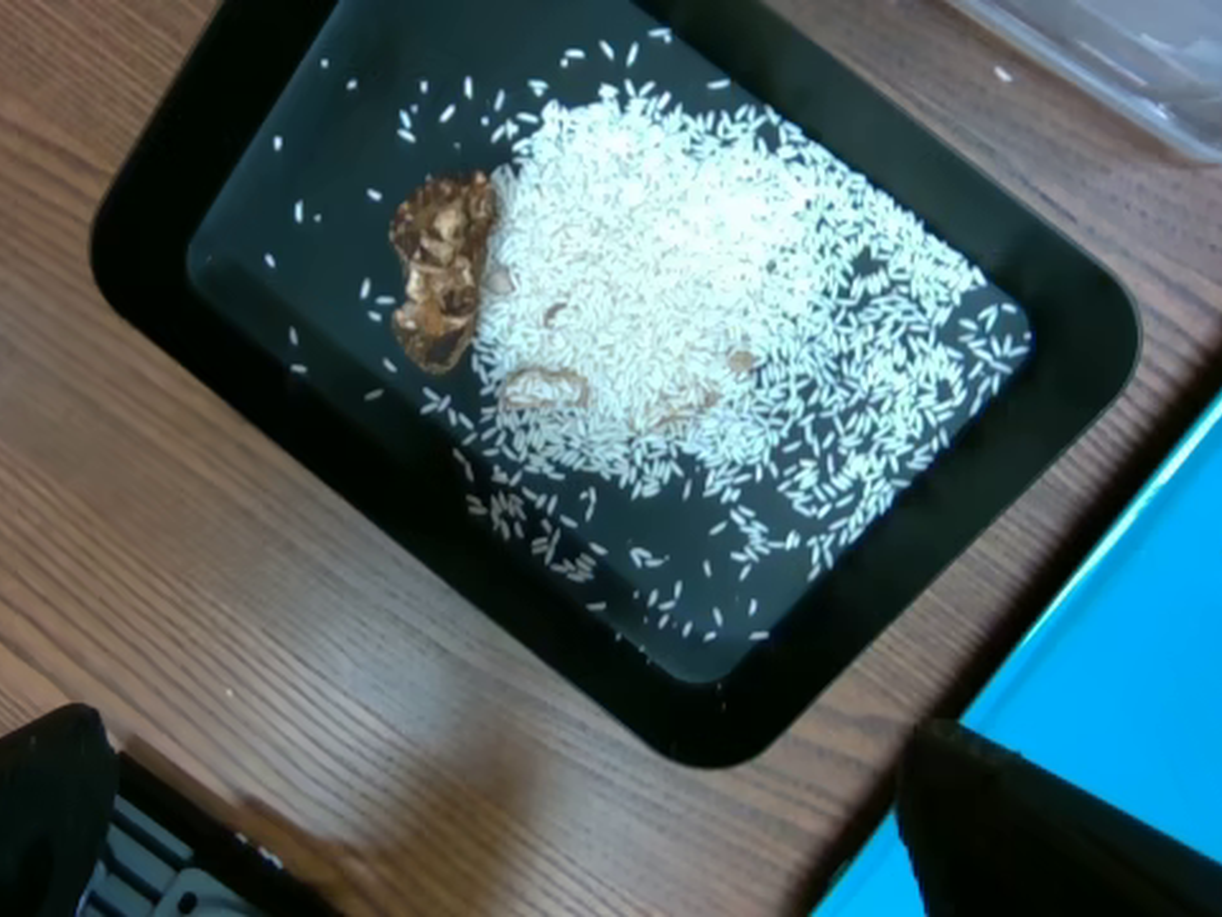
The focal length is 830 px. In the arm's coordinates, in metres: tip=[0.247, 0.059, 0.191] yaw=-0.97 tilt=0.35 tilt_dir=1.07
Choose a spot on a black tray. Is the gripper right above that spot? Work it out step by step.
Black tray: pixel (706, 699)
Going straight down, the gripper lands at: (598, 477)
Gap right in the image ≈ 0.040 m
Gap up in the image ≈ -0.076 m
Image right, in the arm's axes = (cos(yaw), sin(yaw)) = (cos(-0.97), sin(-0.97)) = (0.565, -0.825)
Image up, in the arm's axes = (-sin(yaw), cos(yaw)) = (0.825, 0.565)
Move = gap right * image right + gap up * image up = 0.040 * (0.565, -0.825) + (-0.076) * (0.825, 0.565) = (-0.040, -0.076) m
Goal = tip + move = (0.247, 0.059) + (-0.040, -0.076) = (0.207, -0.017) m
Length of the move = sqrt((-0.040)^2 + (-0.076)^2) = 0.086 m
Lined up (within 0.02 m)? 0.086 >= 0.02, so no
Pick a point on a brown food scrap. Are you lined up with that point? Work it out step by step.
Brown food scrap: pixel (446, 215)
Going straight down, the gripper lands at: (598, 477)
Gap right in the image ≈ -0.047 m
Gap up in the image ≈ 0.084 m
Image right, in the arm's axes = (cos(yaw), sin(yaw)) = (cos(-0.97), sin(-0.97)) = (0.565, -0.825)
Image up, in the arm's axes = (-sin(yaw), cos(yaw)) = (0.825, 0.565)
Move = gap right * image right + gap up * image up = -0.047 * (0.565, -0.825) + 0.084 * (0.825, 0.565) = (0.043, 0.086) m
Goal = tip + move = (0.247, 0.059) + (0.043, 0.086) = (0.290, 0.145) m
Length of the move = sqrt(0.043^2 + 0.086^2) = 0.096 m
Lined up (within 0.02 m)? 0.096 >= 0.02, so no
